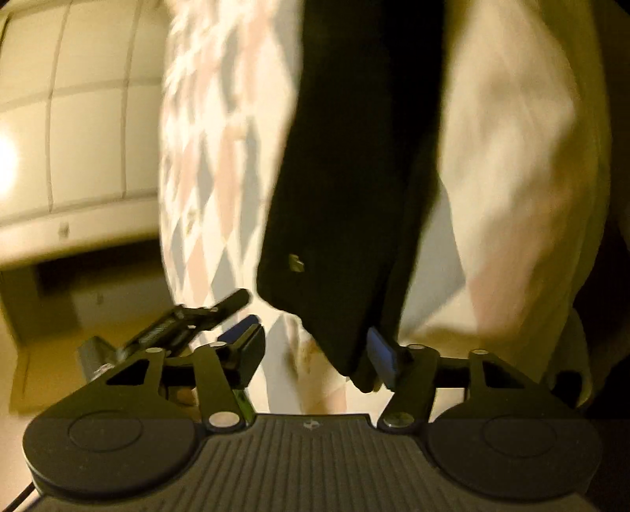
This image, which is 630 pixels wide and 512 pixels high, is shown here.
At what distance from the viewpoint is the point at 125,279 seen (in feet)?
9.185

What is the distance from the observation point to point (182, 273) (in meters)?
0.762

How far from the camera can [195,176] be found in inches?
24.30

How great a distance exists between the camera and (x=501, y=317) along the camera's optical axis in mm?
146

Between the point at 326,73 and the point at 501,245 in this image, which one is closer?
the point at 501,245

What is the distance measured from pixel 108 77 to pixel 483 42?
234.0 cm

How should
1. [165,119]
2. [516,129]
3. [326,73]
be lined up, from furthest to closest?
[165,119]
[326,73]
[516,129]

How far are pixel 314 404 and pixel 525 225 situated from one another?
28.4 centimetres

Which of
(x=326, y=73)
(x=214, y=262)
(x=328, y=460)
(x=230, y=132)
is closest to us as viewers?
(x=328, y=460)

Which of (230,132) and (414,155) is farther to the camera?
(230,132)

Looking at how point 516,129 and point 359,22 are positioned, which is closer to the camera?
point 516,129

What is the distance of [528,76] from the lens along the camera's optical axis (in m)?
0.100

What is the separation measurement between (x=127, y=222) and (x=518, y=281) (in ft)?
7.692

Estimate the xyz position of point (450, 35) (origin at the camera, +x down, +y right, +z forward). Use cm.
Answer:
(-14.3, 8.2, 12.3)

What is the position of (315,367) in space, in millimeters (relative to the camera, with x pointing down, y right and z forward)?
(104, -1, 298)

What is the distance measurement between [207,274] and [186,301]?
0.672 ft

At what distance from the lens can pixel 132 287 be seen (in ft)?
9.287

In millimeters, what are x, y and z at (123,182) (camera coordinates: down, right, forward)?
(-624, -1400, 1752)

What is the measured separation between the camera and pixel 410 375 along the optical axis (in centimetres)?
8.0

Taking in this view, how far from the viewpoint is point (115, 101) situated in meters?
1.477

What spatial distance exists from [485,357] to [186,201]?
0.738 metres

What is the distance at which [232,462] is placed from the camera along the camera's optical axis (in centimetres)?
4.4

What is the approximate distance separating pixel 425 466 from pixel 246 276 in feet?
1.332
